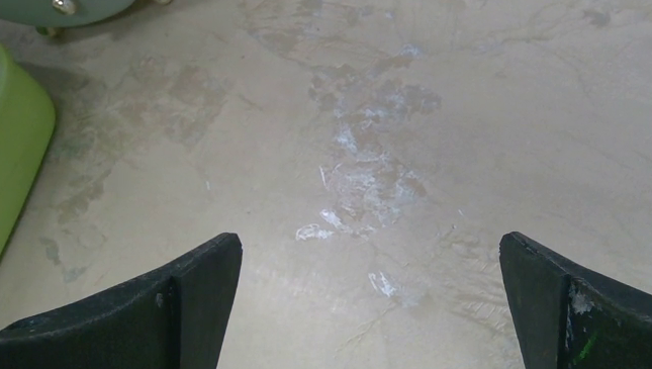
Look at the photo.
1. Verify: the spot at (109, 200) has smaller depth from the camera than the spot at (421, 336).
No
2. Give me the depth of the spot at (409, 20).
41.0 centimeters
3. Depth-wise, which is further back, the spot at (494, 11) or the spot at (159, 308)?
The spot at (494, 11)
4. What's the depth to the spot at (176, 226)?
42.4 centimeters
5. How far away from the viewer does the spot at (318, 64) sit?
42.8 centimeters
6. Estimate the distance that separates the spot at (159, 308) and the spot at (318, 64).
36.2 centimeters
